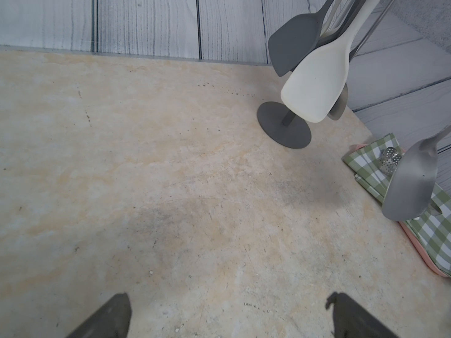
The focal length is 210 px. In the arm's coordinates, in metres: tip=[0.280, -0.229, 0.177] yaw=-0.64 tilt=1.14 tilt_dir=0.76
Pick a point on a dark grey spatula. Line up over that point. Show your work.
Dark grey spatula: at (294, 39)
Spot straight below the gripper: (172, 326)
Offset right in the image ~ 0.123 m
Offset up in the image ~ 0.365 m
Image right, in the arm's axes = (cos(yaw), sin(yaw)) = (cos(-0.64), sin(-0.64)) = (0.802, -0.597)
Image up, in the arm's axes = (-sin(yaw), cos(yaw)) = (0.597, 0.802)
Move = offset right * image right + offset up * image up = 0.123 * (0.802, -0.597) + 0.365 * (0.597, 0.802) = (0.317, 0.219) m
New position = tip + move = (0.280, -0.229) + (0.317, 0.219) = (0.597, -0.010) m
Length of the move = sqrt(0.317**2 + 0.219**2) = 0.385 m
Lined up before the move (within 0.02 m)? 0.385 >= 0.02, so no
